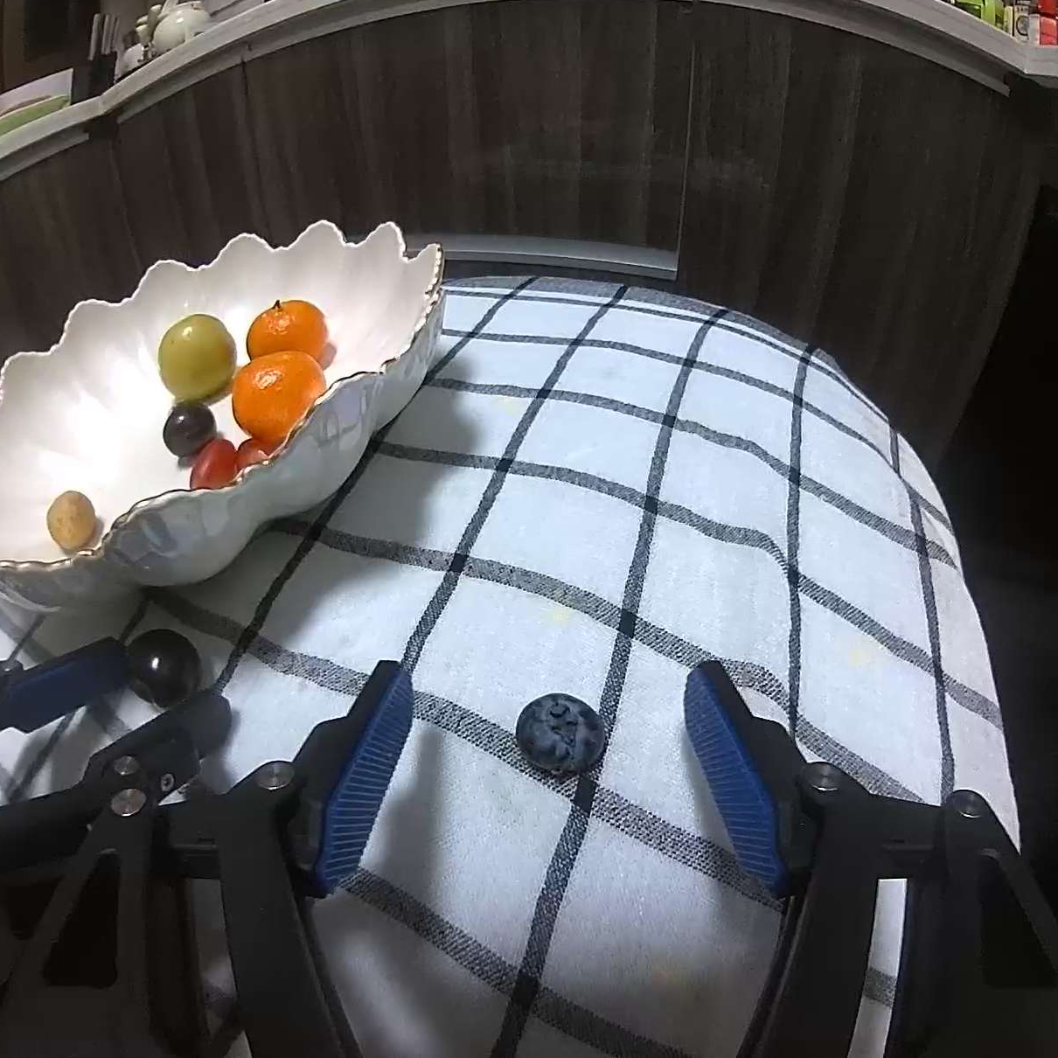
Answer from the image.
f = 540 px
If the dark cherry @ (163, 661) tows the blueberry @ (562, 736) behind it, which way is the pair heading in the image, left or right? Left
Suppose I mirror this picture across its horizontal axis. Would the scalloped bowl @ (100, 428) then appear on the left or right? Left
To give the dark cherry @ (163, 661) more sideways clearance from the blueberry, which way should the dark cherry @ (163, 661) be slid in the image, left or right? Left
